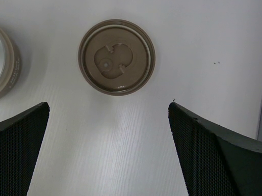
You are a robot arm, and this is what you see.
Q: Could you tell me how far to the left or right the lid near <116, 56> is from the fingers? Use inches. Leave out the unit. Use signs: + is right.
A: 0.4
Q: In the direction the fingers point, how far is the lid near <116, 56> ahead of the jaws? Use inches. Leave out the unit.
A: 5.6
